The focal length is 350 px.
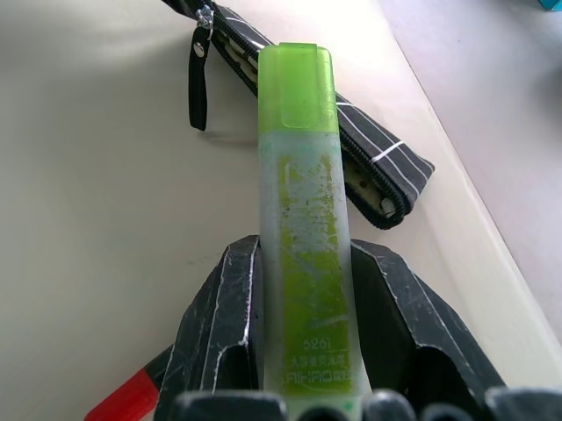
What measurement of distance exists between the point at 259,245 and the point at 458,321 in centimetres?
4.9

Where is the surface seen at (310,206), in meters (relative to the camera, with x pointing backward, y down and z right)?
(-0.092, -0.001, 0.009)

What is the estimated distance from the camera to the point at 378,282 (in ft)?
0.238

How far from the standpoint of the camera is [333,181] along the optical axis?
0.316 ft

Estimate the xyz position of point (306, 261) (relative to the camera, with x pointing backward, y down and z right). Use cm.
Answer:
(-8.6, 1.3, 0.7)

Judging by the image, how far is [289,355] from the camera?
0.263 ft

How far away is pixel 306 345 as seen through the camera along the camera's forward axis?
81 millimetres

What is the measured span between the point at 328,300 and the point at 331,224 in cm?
2.0

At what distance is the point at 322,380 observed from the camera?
79mm

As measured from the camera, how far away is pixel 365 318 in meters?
0.078

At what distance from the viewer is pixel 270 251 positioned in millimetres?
89

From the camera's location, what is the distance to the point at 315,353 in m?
0.080

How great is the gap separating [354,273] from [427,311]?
2.5 cm

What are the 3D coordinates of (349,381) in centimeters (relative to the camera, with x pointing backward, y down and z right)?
(-7.9, 4.0, 1.7)

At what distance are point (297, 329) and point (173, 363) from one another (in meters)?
0.033

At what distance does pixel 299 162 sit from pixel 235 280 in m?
0.040

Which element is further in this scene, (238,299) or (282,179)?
(282,179)

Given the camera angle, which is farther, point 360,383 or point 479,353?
point 360,383

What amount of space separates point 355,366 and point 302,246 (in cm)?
3.1

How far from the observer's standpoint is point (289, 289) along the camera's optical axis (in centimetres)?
8.4
